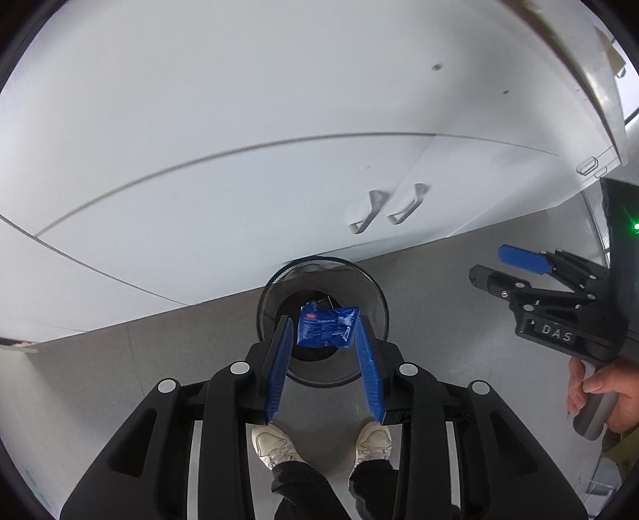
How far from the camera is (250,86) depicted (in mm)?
96

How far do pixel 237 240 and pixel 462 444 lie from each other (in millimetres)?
299

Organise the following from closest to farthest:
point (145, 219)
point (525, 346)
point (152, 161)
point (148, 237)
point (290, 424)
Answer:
1. point (152, 161)
2. point (145, 219)
3. point (148, 237)
4. point (290, 424)
5. point (525, 346)

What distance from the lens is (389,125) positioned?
159 millimetres

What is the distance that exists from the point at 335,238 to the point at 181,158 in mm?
320

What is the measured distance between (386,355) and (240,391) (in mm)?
55

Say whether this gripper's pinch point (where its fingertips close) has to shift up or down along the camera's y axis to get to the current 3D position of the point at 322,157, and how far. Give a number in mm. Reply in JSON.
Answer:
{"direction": "up", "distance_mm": 119}

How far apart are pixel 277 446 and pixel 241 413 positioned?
0.663 metres

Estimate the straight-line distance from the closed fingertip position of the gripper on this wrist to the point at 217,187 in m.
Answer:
0.133

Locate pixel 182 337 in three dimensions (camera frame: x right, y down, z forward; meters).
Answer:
(-0.409, 0.215, 0.605)

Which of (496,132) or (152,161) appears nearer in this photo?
(152,161)

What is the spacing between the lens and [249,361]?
8.4 cm

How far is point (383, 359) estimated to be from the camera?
0.276 feet

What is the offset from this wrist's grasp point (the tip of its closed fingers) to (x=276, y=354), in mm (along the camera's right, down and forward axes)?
(-18, 1, -40)

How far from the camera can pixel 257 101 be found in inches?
4.23

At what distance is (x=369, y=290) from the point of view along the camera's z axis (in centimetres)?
49.1

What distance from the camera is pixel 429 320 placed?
0.746 metres

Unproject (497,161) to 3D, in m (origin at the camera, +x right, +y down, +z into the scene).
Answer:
(0.249, -0.145, 0.264)

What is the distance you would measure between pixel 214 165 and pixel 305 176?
82 mm

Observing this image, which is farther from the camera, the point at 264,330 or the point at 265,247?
the point at 264,330

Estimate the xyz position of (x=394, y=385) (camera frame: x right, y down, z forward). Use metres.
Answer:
(0.024, 0.041, 0.073)

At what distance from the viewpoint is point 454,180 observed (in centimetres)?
30.2

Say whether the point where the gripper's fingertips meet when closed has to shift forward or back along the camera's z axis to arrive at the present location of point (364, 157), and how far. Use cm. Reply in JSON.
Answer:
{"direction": "forward", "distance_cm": 6.7}

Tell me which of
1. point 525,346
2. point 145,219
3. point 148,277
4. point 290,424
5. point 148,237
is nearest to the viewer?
point 145,219

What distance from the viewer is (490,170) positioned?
29.2 centimetres

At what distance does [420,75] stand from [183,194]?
7.40 inches
